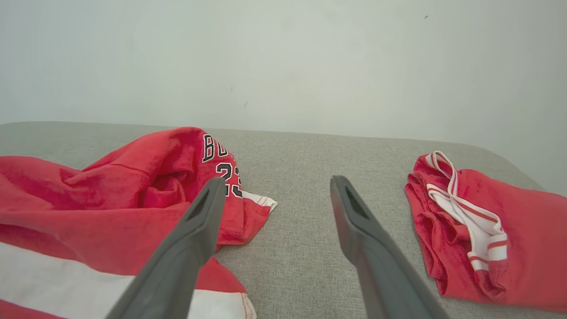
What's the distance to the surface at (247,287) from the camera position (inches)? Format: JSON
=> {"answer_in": 8.1}
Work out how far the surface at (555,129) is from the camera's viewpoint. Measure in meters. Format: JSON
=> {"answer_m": 0.608}
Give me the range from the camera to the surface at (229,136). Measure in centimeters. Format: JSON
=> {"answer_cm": 45.9}
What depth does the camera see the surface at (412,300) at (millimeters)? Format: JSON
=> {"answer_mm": 60}
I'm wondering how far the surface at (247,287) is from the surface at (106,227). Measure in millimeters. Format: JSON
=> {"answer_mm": 111}
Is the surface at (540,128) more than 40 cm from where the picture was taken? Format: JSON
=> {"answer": true}
